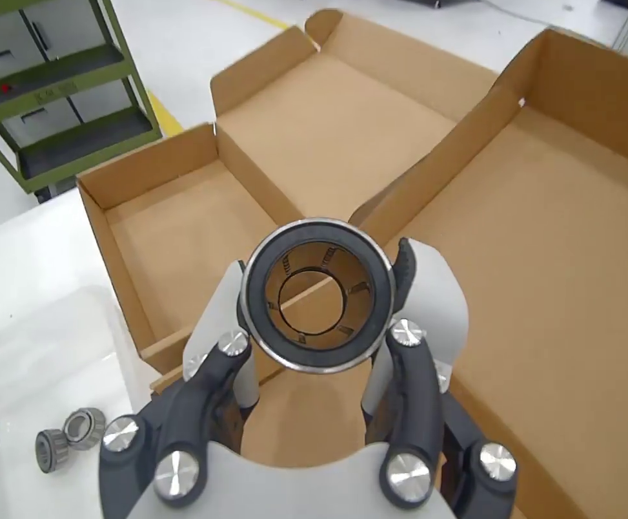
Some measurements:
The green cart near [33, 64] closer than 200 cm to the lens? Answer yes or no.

yes

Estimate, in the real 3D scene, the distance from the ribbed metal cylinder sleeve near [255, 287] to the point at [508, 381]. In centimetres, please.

approx. 21.1 cm

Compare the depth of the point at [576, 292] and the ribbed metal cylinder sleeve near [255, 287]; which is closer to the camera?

the ribbed metal cylinder sleeve near [255, 287]

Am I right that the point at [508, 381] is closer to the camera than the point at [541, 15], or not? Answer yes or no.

yes

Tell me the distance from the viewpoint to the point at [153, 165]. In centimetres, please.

approx. 45.8 cm

